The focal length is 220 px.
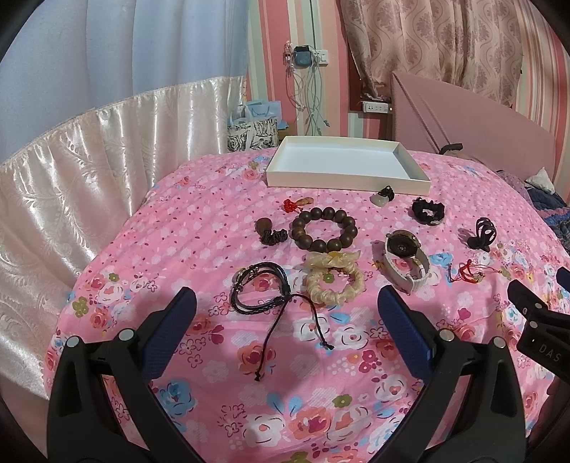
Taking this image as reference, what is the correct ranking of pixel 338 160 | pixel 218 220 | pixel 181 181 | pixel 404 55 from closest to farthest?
pixel 218 220 < pixel 181 181 < pixel 338 160 < pixel 404 55

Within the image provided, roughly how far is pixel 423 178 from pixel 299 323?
38.3 cm

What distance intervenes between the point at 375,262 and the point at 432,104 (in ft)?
3.87

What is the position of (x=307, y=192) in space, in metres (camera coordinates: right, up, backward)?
(0.042, 0.074, -0.411)

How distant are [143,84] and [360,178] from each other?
1.781 feet

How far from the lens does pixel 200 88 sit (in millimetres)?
546

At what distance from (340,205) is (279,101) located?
3.151 ft

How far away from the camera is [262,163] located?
0.50 metres

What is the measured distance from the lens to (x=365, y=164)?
49.1cm

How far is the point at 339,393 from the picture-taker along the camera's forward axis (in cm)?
14.8

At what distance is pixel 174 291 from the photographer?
0.789 ft

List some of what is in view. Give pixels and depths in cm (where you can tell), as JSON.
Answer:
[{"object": "black braided bracelet", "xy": [255, 287]}, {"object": "open white box", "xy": [346, 165], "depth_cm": 49.2}, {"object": "wooden bead bracelet", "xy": [323, 228]}, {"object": "cream scrunchie", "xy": [332, 278], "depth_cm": 25.2}, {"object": "pink floral bedspread", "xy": [214, 357], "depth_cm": 18.3}, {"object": "white-strapped watch", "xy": [405, 258], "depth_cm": 26.2}]

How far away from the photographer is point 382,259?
26.7 centimetres

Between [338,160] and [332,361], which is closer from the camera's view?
[332,361]

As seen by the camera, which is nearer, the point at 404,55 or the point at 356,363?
the point at 356,363

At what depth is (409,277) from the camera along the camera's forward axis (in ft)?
0.69

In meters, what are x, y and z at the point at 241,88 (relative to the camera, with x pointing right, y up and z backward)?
(-0.239, 0.779, -1.013)

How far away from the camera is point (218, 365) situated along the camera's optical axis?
0.18 m
